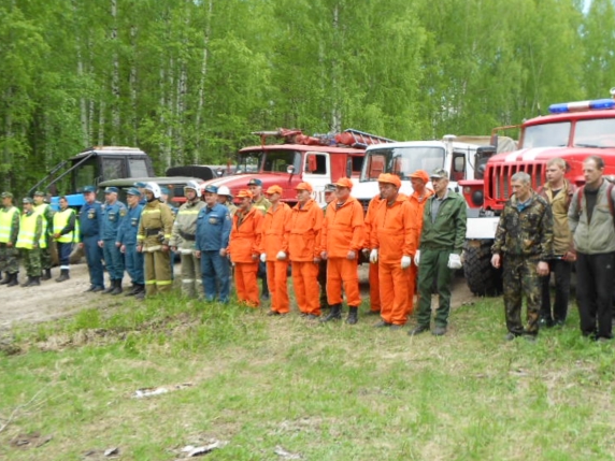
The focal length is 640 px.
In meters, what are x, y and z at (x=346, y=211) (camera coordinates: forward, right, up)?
(7.83, 0.48, 0.24)

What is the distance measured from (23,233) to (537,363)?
9331mm

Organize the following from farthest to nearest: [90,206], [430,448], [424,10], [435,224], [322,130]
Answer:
[424,10], [322,130], [90,206], [435,224], [430,448]

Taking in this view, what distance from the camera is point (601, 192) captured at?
5.82m

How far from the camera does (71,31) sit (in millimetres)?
18059

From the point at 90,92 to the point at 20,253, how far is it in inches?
257

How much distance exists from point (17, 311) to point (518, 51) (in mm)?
27535

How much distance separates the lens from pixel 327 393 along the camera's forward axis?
5194 millimetres

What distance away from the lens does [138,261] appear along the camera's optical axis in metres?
10.2

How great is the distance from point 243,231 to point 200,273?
1095 mm

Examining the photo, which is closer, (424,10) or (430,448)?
(430,448)

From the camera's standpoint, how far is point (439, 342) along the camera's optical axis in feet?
21.7

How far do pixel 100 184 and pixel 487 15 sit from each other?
2020 cm

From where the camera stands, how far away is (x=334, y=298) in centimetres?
802

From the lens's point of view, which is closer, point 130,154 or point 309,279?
point 309,279

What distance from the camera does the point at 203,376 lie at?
596 cm

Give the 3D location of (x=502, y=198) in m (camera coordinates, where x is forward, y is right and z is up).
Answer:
(8.39, 2.57, 0.43)

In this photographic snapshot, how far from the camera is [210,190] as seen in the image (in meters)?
10.2

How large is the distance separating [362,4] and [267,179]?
1100 cm

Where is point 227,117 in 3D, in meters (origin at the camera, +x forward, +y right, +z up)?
(18.57, -2.29, 3.24)

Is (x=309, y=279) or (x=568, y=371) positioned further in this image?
(x=309, y=279)

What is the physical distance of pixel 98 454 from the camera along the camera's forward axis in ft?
14.1

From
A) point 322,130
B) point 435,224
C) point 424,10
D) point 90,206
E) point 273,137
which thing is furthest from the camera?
point 424,10
